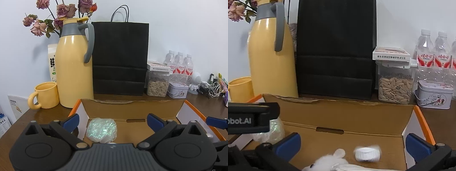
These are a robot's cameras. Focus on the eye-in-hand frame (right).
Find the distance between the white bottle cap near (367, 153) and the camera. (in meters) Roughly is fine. I'd estimate 0.24 m.
